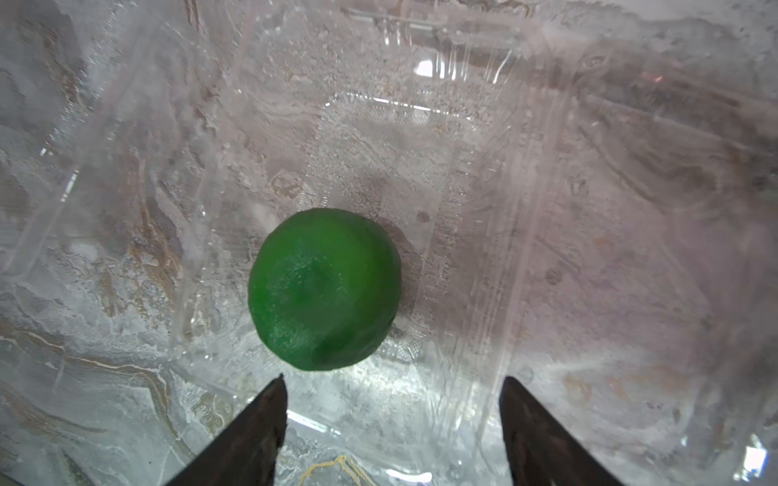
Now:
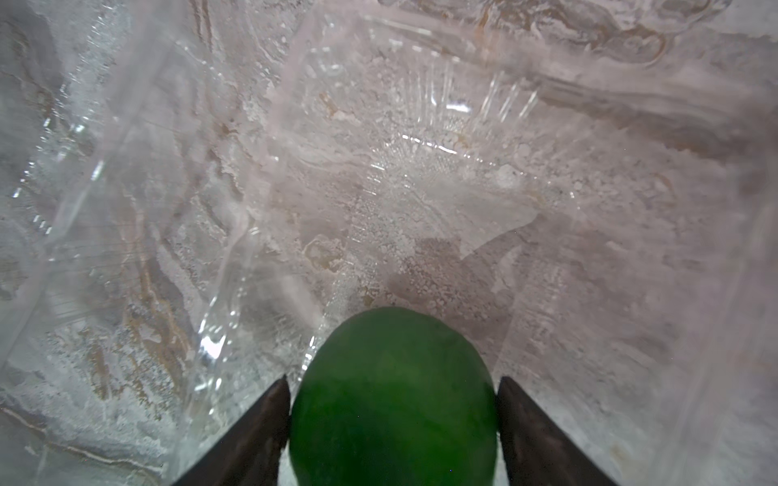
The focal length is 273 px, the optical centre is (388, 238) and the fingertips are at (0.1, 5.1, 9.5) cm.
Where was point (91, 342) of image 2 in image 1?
[101, 271]
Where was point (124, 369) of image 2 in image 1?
[128, 290]
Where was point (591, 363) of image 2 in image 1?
[485, 252]
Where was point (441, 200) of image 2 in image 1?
[372, 137]
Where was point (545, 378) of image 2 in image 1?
[452, 267]
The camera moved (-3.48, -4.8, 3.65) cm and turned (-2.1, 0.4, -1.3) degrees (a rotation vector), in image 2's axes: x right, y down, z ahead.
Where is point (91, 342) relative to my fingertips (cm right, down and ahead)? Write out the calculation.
Match in image 1: (101, 271)
Lens distortion: small
With the camera's turn undone = (101, 271) rotated by (2.1, -0.4, 1.3) degrees = (97, 255)
Parallax in y = 255 - 342 = -87 px
Pixels from centre = 255 - 238 = 17 px
Depth = (focal length * move down - pixels from centre * move ahead) / parallax = (273 * (-4.8) - 17 * 3.65) / (-87) = (-1310.4 - 62.05) / (-87) = -1372.45 / (-87) = 15.8 cm
Right of the camera ~ -17.3 cm
Down from the camera ~ 5.6 cm
Offset = (right, down, depth) - fingertips = (-17.3, 5.6, 15.8) - (0.1, 5.1, 9.5) = (-17.4, 0.5, 6.3) cm
Between the fingers? no
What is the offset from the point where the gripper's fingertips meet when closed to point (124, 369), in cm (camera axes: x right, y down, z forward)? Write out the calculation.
Match in image 1: (128, 290)
Lens distortion: small
With the camera's turn undone = (128, 290) rotated by (2.1, -0.4, 1.3) degrees = (125, 274)
Parallax in y = 274 - 369 = -95 px
Pixels from centre = 274 - 238 = 36 px
Depth = (focal length * move down - pixels from centre * move ahead) / parallax = (273 * (-4.8) - 36 * 3.65) / (-95) = (-1310.4 - 131.4) / (-95) = -1441.8 / (-95) = 15.2 cm
Right of the camera ~ -14.8 cm
Down from the camera ~ 6.9 cm
Offset = (right, down, depth) - fingertips = (-14.8, 6.9, 15.2) - (0.1, 5.1, 9.5) = (-14.9, 1.8, 5.7) cm
Between the fingers? no
